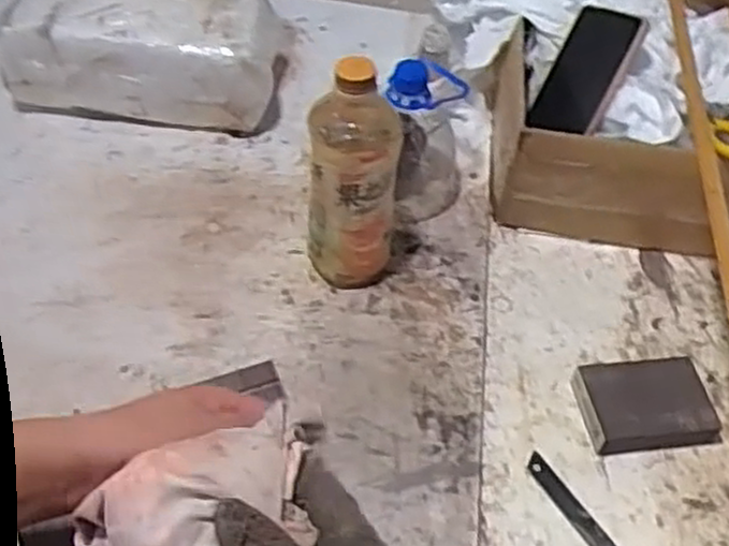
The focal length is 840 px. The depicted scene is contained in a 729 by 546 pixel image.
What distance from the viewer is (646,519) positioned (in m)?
0.649

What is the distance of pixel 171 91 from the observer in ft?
2.747

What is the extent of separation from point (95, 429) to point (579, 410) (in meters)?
0.411

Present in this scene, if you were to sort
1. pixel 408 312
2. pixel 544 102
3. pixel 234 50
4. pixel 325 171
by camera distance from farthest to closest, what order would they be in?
pixel 544 102
pixel 234 50
pixel 408 312
pixel 325 171

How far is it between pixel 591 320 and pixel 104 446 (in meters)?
0.482

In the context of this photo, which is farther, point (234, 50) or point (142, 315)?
point (234, 50)

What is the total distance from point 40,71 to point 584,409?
0.603 meters

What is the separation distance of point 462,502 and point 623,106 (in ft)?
1.354

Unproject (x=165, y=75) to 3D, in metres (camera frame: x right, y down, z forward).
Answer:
(-0.194, -0.193, 0.821)

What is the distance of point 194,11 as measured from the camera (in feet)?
2.785

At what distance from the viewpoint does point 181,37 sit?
0.815 meters

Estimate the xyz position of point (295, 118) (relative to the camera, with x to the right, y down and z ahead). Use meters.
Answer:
(-0.074, -0.166, 0.903)

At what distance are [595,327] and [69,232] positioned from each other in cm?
49.1

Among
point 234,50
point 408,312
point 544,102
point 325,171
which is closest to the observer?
point 325,171

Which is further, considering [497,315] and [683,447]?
[497,315]

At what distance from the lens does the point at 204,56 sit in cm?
81.4

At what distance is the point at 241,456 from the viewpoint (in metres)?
0.408

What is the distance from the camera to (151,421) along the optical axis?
0.470 m

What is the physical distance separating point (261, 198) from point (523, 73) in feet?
1.056

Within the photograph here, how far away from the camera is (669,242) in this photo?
83.6 centimetres

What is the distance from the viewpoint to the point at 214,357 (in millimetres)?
692

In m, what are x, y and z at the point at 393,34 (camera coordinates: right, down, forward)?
(0.037, -0.302, 1.061)

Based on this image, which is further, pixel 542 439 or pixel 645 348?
pixel 645 348
